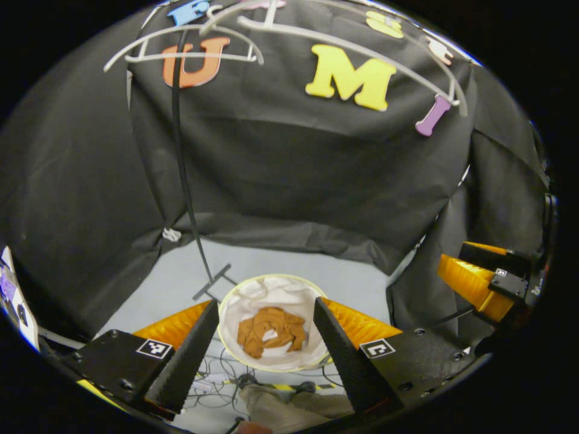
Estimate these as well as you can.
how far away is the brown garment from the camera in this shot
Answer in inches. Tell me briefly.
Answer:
The distance from the camera to the brown garment is 23.1 inches.
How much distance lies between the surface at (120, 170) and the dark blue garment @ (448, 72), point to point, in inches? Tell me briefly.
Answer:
The camera can't see the dark blue garment from here.
